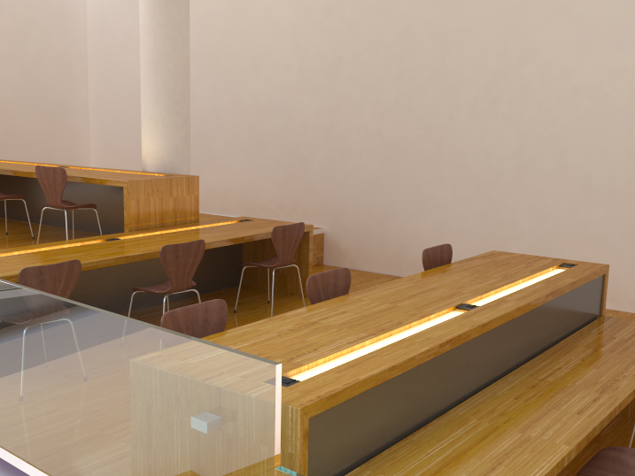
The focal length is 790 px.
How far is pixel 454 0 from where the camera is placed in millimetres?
6842

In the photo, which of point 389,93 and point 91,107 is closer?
point 389,93

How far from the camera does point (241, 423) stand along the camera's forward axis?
2373mm

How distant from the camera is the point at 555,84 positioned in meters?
6.42

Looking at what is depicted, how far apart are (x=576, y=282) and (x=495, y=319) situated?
1.12 meters

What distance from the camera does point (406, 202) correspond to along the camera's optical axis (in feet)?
24.0

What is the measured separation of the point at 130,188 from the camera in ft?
19.1

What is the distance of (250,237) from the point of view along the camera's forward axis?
19.0ft

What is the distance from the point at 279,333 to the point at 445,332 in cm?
69

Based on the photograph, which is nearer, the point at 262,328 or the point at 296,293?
the point at 262,328

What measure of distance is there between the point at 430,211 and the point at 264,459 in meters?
5.09

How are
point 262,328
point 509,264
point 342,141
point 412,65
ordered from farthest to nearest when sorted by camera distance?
point 342,141, point 412,65, point 509,264, point 262,328

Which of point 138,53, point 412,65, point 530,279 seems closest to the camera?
point 530,279

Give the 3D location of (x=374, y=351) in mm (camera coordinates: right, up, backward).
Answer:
(214, -431, -2973)

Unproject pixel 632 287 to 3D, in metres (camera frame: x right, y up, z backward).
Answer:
(2.46, -0.39, -6.24)

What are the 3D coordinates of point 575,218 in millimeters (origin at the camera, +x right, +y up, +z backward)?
(2080, 159, -6441)

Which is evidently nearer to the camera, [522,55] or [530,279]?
[530,279]

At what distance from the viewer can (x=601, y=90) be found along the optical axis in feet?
20.4

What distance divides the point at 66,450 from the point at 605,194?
473 cm

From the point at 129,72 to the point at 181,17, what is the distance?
2.91 metres

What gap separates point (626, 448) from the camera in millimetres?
3425

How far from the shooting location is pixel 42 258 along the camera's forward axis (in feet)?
15.3

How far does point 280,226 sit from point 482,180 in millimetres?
2117
